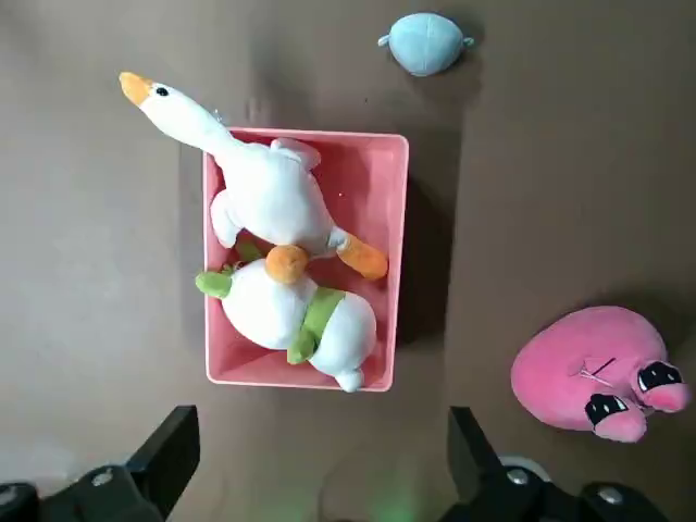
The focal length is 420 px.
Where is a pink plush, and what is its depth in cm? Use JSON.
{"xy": [588, 374], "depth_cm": 49.8}
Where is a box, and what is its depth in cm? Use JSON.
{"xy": [361, 174], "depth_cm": 59.0}
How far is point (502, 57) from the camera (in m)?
0.560
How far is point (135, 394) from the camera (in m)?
0.659
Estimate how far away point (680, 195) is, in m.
0.585
